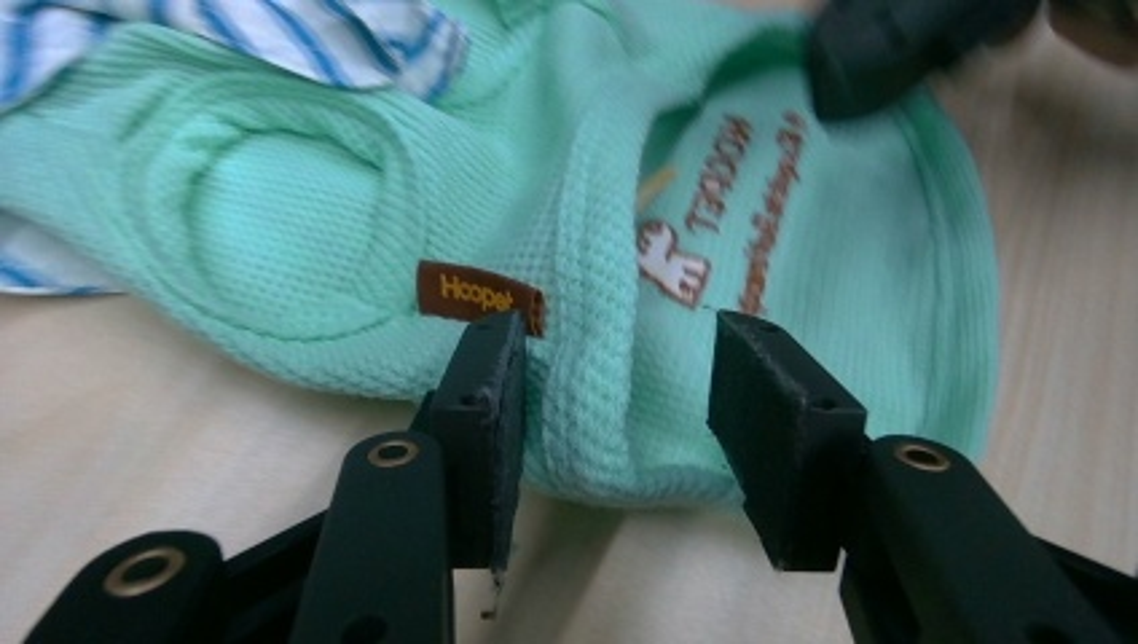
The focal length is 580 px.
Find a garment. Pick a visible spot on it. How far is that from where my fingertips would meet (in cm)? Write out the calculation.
Where the fingertips would meet: at (622, 355), depth ≈ 11.2 cm
Garment: at (605, 390), depth ≈ 9.3 cm
Forward = object depth - fingertip depth = 9.3 - 11.2 = -1.9 cm
Right of the fingertips ≈ -0.4 cm
Down from the fingertips ≈ 0.4 cm
Distance = √(forward² + right² + down²) = √((-1.9)² + (-0.4)² + 0.4²) = 2.0 cm
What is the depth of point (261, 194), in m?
0.124
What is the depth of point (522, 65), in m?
0.163
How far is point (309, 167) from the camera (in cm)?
13.1
